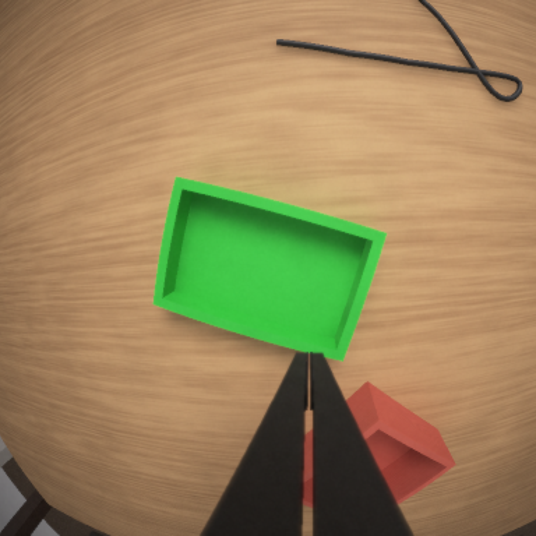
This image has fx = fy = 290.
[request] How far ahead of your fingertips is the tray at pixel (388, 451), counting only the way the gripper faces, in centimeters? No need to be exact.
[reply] That'd be 6 centimeters.
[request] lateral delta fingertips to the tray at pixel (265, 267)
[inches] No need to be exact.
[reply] It's 1 inch left.
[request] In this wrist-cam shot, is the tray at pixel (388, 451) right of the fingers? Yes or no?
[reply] Yes.
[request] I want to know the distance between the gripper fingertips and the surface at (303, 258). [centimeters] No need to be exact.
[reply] I'd put it at 8 centimeters.
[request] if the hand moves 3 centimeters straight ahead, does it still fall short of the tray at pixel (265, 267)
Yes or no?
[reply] Yes.
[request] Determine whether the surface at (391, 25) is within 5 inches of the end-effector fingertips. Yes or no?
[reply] No.
